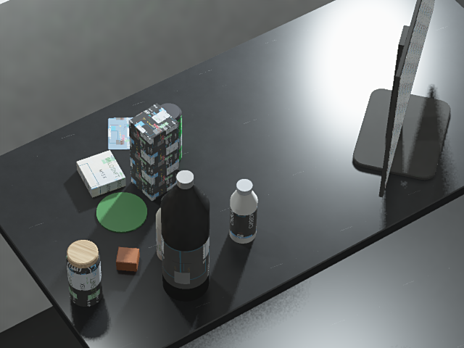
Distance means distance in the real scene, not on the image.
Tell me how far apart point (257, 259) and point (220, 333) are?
1003 millimetres

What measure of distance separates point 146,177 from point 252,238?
0.240 meters

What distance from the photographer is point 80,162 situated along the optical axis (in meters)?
3.186

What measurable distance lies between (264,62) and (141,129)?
47.0 cm

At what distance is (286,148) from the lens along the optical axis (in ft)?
10.676

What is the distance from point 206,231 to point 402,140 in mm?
572

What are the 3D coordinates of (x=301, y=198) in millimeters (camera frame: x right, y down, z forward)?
(137, 48, 3170)

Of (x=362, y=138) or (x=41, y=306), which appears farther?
(x=41, y=306)

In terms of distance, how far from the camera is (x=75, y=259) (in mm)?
2893

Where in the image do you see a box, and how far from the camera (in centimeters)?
[154,151], 305.1 centimeters

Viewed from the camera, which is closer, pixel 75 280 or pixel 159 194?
pixel 75 280

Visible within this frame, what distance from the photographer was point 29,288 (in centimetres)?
397.7

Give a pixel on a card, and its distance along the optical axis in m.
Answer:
(118, 133), 3.270 m

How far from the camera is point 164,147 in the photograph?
3.070 metres

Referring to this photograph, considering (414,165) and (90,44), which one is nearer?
(414,165)

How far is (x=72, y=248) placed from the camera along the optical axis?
9.546ft

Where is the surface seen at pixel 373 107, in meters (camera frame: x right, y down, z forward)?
(0.292, -0.137, 3.317)

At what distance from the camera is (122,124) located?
328.7 cm

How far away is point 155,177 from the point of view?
3.112 metres
